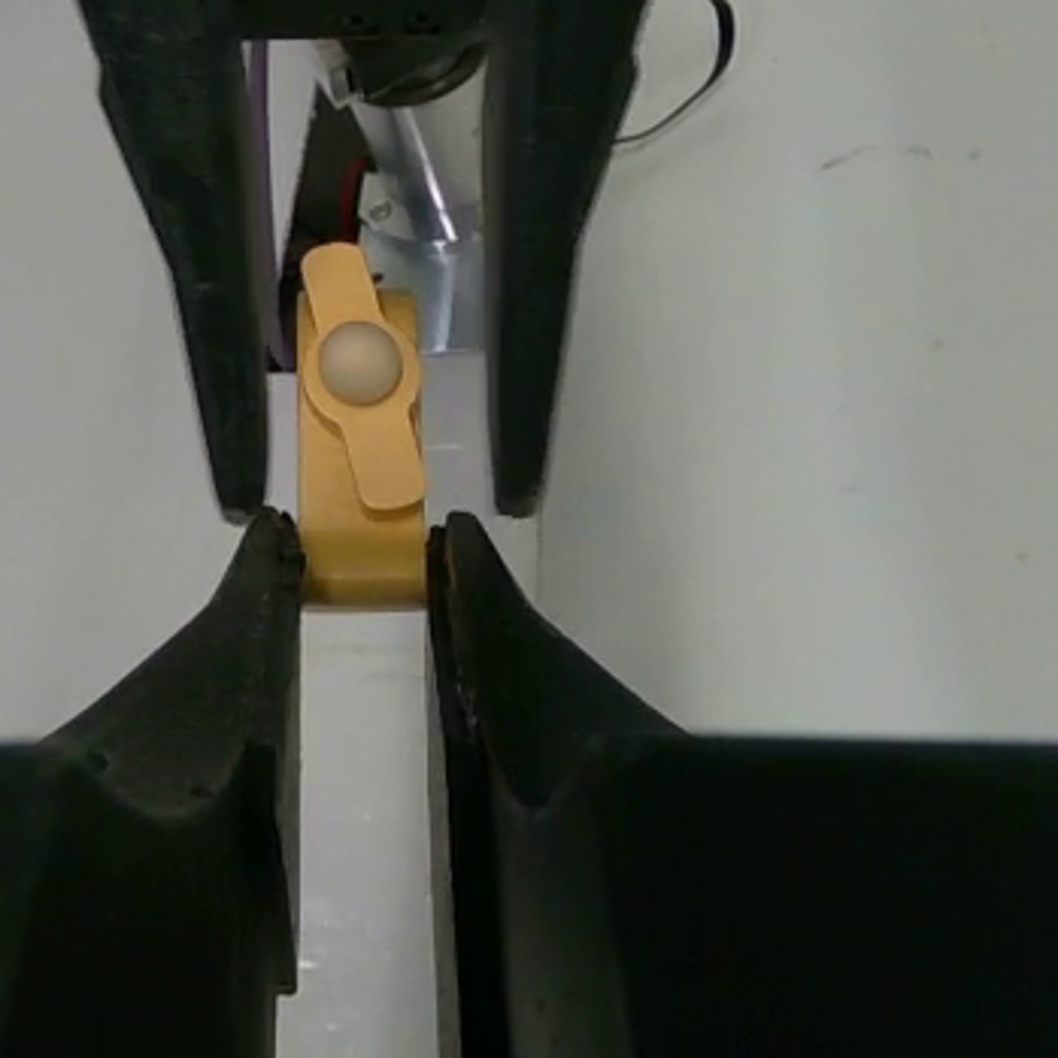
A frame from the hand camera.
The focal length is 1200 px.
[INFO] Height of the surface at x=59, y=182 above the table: 0.0 cm.
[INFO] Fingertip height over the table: 27.4 cm.
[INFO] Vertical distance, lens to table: 40.5 cm.
